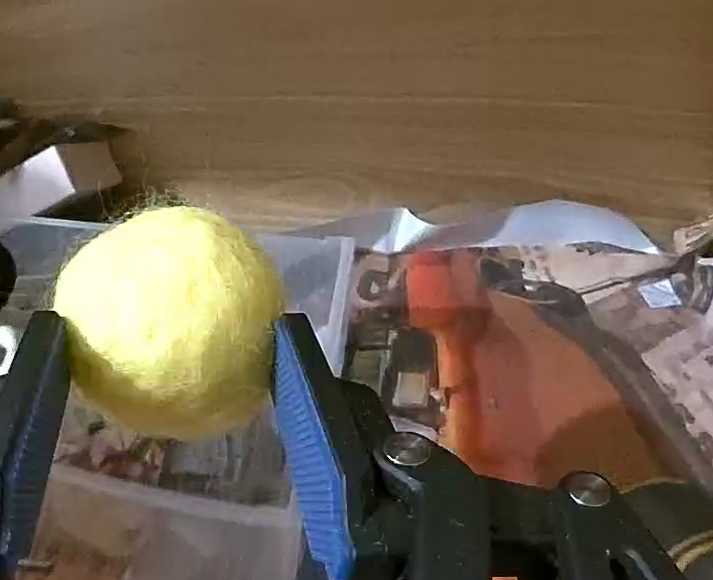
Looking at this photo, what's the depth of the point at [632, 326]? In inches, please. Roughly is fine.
15
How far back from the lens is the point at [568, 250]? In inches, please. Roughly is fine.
17
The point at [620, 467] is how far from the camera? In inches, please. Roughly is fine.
11
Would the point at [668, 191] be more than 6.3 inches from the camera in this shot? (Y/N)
Y.
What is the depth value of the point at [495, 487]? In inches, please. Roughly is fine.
3
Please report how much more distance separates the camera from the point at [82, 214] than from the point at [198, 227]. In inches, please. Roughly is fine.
10
